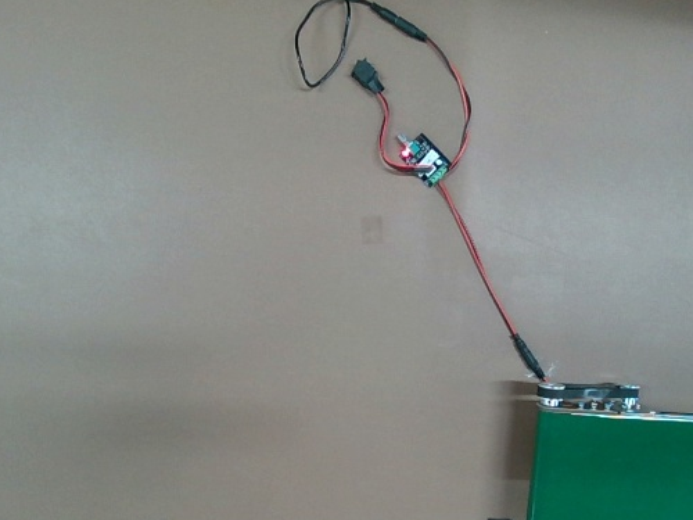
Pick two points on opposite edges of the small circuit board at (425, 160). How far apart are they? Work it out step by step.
True span ≈ 6.5 cm
Endpoints: (400, 134), (442, 177)
Span in the image = √((442 − 400)² + (177 − 134)²) = 60 px
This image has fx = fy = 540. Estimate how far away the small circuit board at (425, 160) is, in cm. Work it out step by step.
Distance = focal length × true span / span in the image = 540 × 6.5 / 60 = 58.5 cm
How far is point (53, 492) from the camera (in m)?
0.614
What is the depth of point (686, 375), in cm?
62.7
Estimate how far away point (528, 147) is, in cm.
59.1
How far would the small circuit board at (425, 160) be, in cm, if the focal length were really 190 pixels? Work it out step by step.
Distance = focal length × true span / span in the image = 190 × 6.5 / 60 = 20.6 cm
